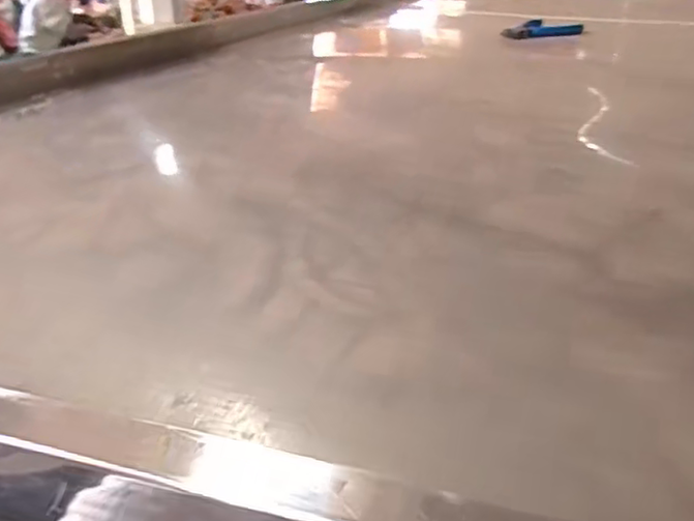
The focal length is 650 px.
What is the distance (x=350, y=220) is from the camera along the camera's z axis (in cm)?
25.3

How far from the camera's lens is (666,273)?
20.7 centimetres

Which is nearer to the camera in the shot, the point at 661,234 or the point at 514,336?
the point at 514,336

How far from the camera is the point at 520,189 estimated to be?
0.927ft

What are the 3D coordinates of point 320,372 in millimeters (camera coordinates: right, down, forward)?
(-7, 29, 171)

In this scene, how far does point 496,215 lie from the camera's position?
254mm

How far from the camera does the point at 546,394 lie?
0.160 m

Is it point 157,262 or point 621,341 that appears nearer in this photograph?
point 621,341

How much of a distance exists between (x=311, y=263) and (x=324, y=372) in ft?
0.194

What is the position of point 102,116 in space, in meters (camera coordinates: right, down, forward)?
(-0.143, -0.085, 0.395)

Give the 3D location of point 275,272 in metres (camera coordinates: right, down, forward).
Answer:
(-0.023, 0.004, 0.217)

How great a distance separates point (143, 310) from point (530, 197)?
16.3 cm

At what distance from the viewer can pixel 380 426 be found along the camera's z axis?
6.04 inches

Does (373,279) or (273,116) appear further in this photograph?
(273,116)

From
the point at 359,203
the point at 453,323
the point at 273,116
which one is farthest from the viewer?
the point at 273,116

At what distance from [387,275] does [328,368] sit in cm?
5.1

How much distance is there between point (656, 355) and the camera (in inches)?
6.71

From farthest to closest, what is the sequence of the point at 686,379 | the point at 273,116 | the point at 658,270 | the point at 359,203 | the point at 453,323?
1. the point at 273,116
2. the point at 359,203
3. the point at 658,270
4. the point at 453,323
5. the point at 686,379

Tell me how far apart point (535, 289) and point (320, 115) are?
0.761 ft

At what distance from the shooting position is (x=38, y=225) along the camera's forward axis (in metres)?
0.258

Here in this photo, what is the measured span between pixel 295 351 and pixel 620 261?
0.117 m

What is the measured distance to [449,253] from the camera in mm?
225

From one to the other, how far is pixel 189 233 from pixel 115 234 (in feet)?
0.088
